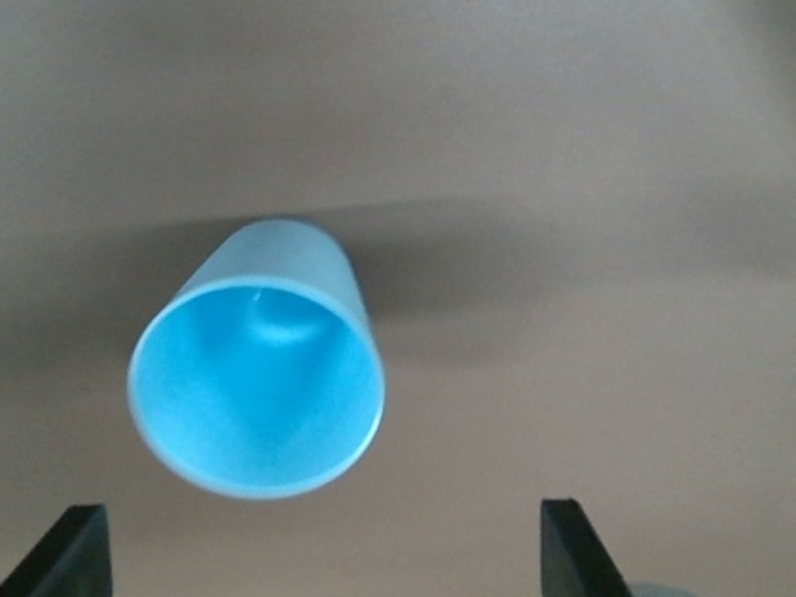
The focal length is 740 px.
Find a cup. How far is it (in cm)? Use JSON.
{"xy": [254, 381], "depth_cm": 27.9}
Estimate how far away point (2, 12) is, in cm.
26.1
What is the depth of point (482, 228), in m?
0.293
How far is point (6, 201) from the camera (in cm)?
28.7
